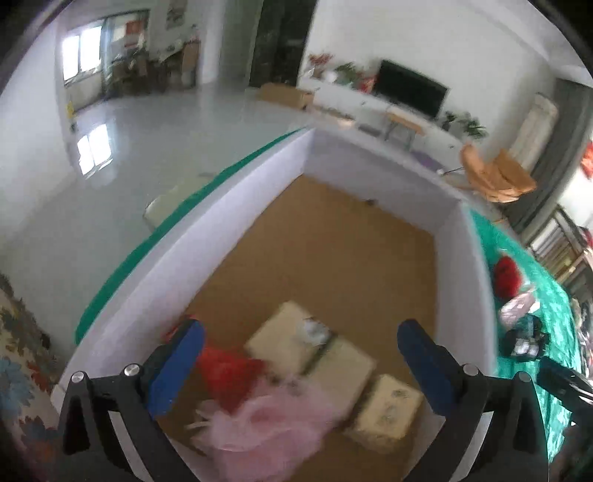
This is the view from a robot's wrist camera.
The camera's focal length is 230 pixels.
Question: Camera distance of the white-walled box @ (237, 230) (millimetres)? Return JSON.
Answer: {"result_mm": 254}

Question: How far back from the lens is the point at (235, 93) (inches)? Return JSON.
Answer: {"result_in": 102.3}

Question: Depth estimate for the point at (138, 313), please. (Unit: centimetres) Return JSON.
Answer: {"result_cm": 13.2}

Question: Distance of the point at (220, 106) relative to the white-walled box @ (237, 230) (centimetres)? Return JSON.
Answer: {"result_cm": 279.9}

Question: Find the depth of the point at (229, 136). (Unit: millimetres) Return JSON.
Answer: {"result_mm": 1739}

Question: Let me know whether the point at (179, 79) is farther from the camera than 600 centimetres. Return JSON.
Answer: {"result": false}

